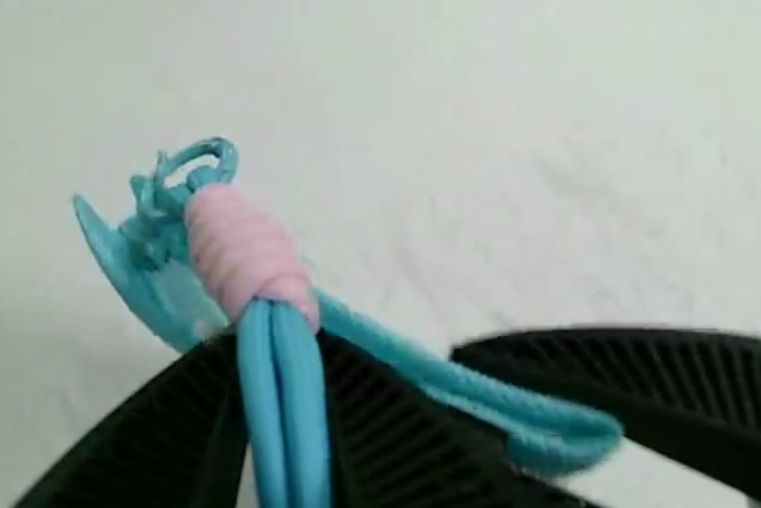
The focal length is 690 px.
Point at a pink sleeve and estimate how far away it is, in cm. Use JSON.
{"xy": [244, 255], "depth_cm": 12.7}
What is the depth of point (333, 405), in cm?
10.7
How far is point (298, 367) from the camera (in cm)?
11.0
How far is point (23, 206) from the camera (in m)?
0.420
